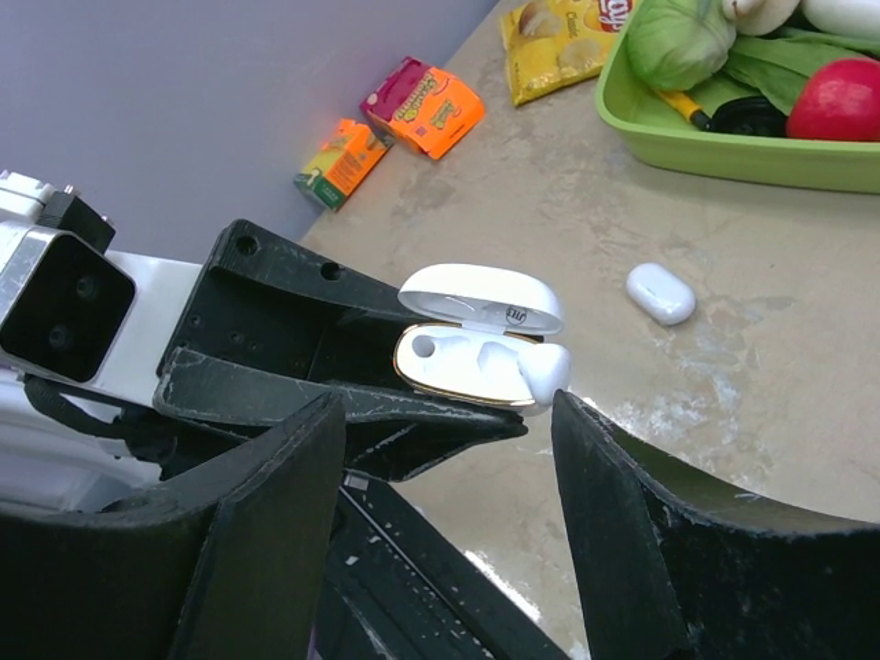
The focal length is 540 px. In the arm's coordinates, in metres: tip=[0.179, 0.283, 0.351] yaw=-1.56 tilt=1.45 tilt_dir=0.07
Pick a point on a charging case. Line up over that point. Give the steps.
Charging case: at (459, 356)
Going straight down, the gripper lands at: (486, 438)
Error right in the picture: about -0.002 m
Error up in the picture: about 0.023 m
Picture right, in the arm's axes = (cos(yaw), sin(yaw)) = (cos(-1.56), sin(-1.56)) = (0.011, -1.000)
Picture up, in the arm's axes = (-sin(yaw), cos(yaw)) = (1.000, 0.011)
Move = error right * picture right + error up * picture up = -0.002 * (0.011, -1.000) + 0.023 * (1.000, 0.011) = (0.023, 0.002) m
New position = tip + move = (0.179, 0.283) + (0.023, 0.002) = (0.202, 0.285) m
Distance to move = sqrt(0.023^2 + 0.002^2) = 0.023 m
Lined up to begin with (within 0.02 m)? 0.023 >= 0.02, so no
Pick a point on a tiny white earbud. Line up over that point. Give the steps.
Tiny white earbud: at (545, 363)
Going straight down, the gripper lands at: (486, 438)
Error right in the picture: about 0.026 m
Error up in the picture: about 0.012 m
Picture right, in the arm's axes = (cos(yaw), sin(yaw)) = (cos(-1.56), sin(-1.56)) = (0.011, -1.000)
Picture up, in the arm's axes = (-sin(yaw), cos(yaw)) = (1.000, 0.011)
Move = error right * picture right + error up * picture up = 0.026 * (0.011, -1.000) + 0.012 * (1.000, 0.011) = (0.012, -0.026) m
New position = tip + move = (0.179, 0.283) + (0.012, -0.026) = (0.191, 0.257) m
Distance to move = sqrt(0.012^2 + (-0.026)^2) = 0.029 m
Lined up to begin with (within 0.02 m)? 0.029 >= 0.02, so no
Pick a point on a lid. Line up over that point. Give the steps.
Lid: at (477, 296)
Going straight down, the gripper lands at: (486, 438)
Error right in the picture: about 0.010 m
Error up in the picture: about 0.034 m
Picture right, in the arm's axes = (cos(yaw), sin(yaw)) = (cos(-1.56), sin(-1.56)) = (0.011, -1.000)
Picture up, in the arm's axes = (-sin(yaw), cos(yaw)) = (1.000, 0.011)
Move = error right * picture right + error up * picture up = 0.010 * (0.011, -1.000) + 0.034 * (1.000, 0.011) = (0.034, -0.010) m
New position = tip + move = (0.179, 0.283) + (0.034, -0.010) = (0.213, 0.273) m
Distance to move = sqrt(0.034^2 + (-0.010)^2) = 0.035 m
Lined up to begin with (within 0.02 m)? 0.035 >= 0.02, so no
